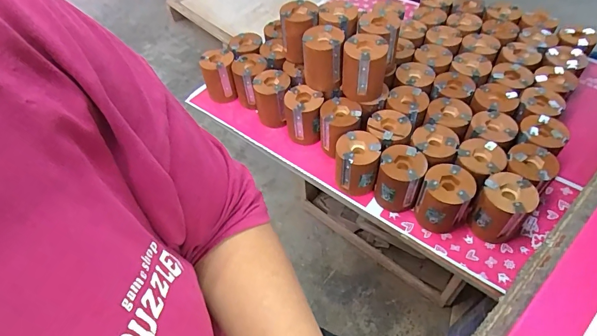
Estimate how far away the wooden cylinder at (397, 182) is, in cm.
67.4
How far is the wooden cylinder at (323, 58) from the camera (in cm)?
73.9
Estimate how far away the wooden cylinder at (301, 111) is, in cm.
78.1
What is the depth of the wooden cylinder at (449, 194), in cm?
64.1
